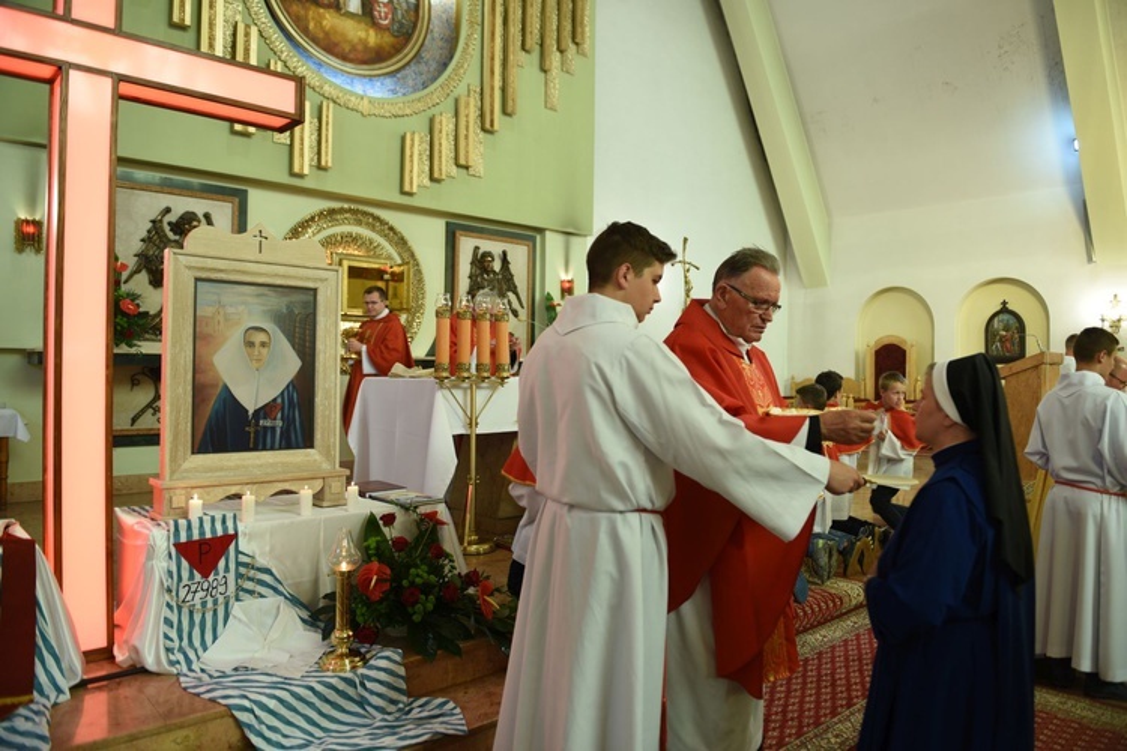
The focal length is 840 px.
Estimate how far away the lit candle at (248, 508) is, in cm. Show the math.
Edges: (249, 491), (247, 522)
Actual size ~ 13.0 cm
Size in the image = sqrt((249 - 247)**2 + (522 - 491)**2) = 31 px
Depth = focal length * actual size / size in the image = 840 * 13.0 / 31 = 352.3 cm
